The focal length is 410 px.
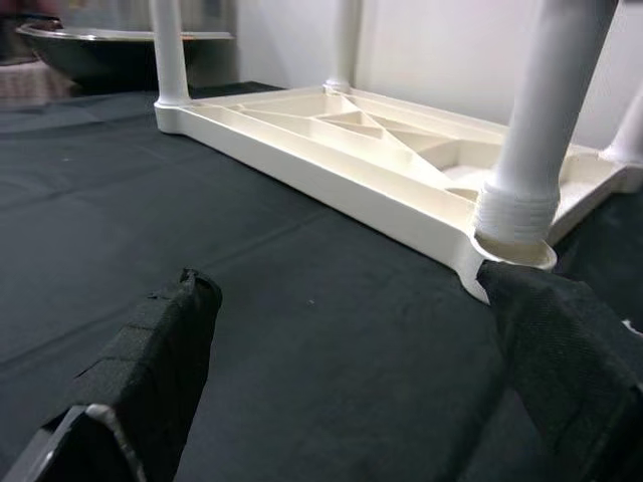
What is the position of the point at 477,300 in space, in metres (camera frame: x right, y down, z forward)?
(0.099, 0.040, 0.274)

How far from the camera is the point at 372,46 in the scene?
74.6 cm

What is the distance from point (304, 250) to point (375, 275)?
58 mm

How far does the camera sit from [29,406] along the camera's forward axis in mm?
182

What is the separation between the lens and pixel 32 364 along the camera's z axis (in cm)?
20.2

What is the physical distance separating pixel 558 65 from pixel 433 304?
155mm

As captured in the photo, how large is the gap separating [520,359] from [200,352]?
68mm

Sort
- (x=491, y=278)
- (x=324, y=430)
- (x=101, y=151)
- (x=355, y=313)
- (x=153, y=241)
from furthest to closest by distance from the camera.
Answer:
(x=101, y=151) → (x=153, y=241) → (x=355, y=313) → (x=324, y=430) → (x=491, y=278)

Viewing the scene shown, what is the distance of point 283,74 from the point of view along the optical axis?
34.90 inches

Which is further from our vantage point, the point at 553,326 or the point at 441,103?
the point at 441,103

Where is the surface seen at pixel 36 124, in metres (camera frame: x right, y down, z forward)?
(-0.388, -0.155, 0.538)

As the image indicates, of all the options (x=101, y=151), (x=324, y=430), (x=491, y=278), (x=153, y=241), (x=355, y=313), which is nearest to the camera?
(x=491, y=278)

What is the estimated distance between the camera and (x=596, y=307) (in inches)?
2.85

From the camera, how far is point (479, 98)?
2.168 ft

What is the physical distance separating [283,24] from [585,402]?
917 mm

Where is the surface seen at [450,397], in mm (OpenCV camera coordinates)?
(60, 77, 202)

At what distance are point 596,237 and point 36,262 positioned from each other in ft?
1.50

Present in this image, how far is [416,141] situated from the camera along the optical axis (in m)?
0.52

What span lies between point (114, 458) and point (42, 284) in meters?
0.24

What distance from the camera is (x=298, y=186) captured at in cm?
41.5

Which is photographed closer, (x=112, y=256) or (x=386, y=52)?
(x=112, y=256)

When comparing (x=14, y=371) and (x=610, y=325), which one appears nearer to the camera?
(x=610, y=325)

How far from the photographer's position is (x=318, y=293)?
0.27 metres
